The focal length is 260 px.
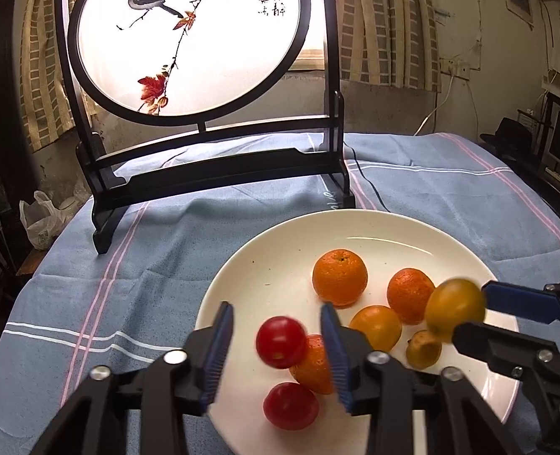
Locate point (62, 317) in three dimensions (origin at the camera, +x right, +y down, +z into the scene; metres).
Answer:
(-0.242, 0.094, 0.195)

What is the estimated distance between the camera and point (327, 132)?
0.329m

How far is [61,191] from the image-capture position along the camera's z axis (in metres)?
0.976

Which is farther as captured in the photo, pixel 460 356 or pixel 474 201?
pixel 474 201

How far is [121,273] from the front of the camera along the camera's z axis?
25.0 cm

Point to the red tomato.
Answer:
(281, 341)

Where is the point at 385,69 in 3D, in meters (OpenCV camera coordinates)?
(0.347, -0.527, 0.685)

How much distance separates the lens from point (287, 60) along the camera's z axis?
267 millimetres

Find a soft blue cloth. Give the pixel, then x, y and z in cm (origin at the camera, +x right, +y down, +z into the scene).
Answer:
(121, 280), at (-17.6, 5.6, 24.2)

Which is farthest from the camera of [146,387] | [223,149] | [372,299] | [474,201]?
[223,149]

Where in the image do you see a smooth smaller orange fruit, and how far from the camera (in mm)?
(376, 327), 149 mm

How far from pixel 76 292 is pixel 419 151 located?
63.3cm

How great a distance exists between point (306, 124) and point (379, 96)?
804mm

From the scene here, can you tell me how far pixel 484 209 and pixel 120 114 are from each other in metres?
0.526

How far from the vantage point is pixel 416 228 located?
236 millimetres

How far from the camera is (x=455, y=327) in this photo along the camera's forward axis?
91 mm

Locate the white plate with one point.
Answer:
(502,397)

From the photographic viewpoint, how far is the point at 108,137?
915 mm

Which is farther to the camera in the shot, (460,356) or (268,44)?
(268,44)

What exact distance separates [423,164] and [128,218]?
52.3cm

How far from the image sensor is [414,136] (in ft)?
1.773
